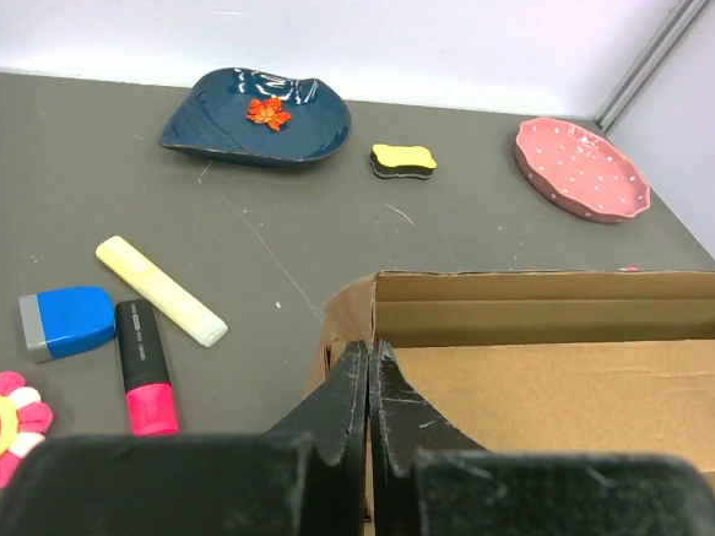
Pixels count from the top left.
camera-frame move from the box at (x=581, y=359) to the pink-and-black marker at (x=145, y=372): 23 centimeters to the left, 2 centimeters down and 11 centimeters forward
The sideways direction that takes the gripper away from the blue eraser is right.
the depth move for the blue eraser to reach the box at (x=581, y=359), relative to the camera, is closer
